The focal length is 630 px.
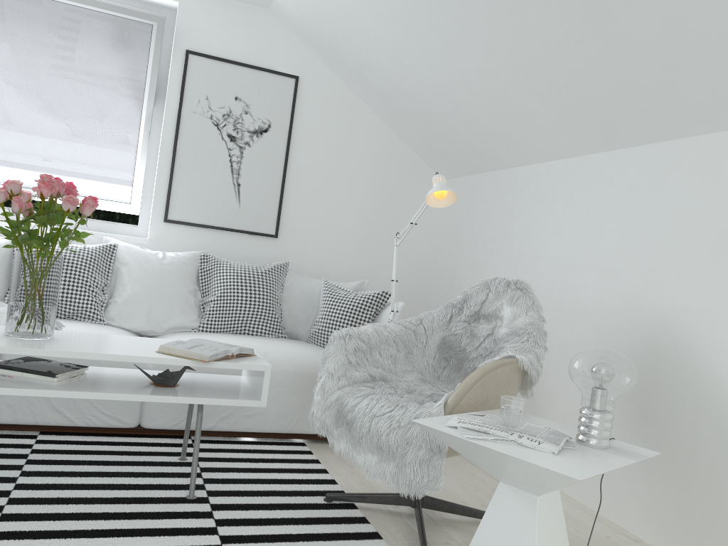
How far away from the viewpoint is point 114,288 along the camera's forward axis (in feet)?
11.2

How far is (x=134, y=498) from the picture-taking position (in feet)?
7.40

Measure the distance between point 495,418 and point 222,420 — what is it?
1596mm

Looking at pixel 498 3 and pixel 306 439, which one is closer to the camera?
pixel 498 3

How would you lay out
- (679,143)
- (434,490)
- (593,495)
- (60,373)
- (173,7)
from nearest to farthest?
(434,490) < (60,373) < (679,143) < (593,495) < (173,7)

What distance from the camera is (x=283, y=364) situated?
3.15 metres

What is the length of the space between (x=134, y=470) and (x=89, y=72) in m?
2.50

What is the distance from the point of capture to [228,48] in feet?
13.1

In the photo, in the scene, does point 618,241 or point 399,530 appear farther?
point 618,241

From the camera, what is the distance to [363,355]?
2511 mm

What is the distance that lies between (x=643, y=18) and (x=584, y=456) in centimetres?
152

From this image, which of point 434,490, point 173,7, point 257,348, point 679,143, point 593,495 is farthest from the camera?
point 173,7

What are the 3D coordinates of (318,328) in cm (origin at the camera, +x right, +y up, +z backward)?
(-25, -31, -352)

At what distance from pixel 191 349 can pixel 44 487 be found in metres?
0.70

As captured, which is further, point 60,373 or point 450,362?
point 450,362

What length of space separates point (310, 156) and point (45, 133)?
1656 mm

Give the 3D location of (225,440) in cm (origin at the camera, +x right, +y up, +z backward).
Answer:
(-68, -81, -306)

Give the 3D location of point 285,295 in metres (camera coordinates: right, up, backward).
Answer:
(-0.46, -0.13, -3.73)

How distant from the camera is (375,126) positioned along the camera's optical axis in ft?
14.3

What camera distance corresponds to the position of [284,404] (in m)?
3.13

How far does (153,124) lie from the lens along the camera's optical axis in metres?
3.98

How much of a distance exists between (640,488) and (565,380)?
2.07 ft

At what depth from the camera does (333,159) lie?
426 centimetres
